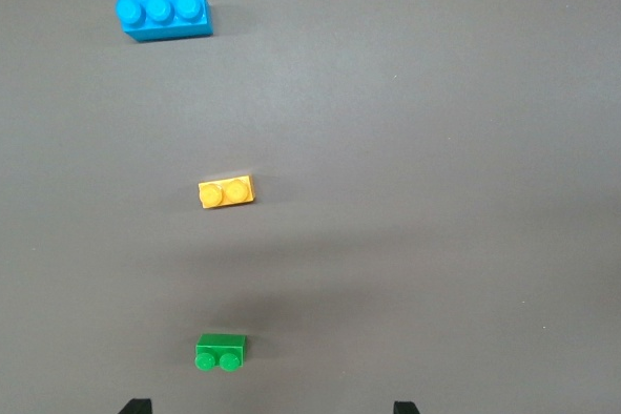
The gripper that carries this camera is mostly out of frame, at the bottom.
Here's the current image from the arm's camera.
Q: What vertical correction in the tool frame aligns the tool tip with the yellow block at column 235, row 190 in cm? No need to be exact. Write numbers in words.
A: Eleven centimetres up.
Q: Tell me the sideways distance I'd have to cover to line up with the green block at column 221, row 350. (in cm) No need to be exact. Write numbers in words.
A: Ten centimetres to the left.
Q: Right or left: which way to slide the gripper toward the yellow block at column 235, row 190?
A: Left.
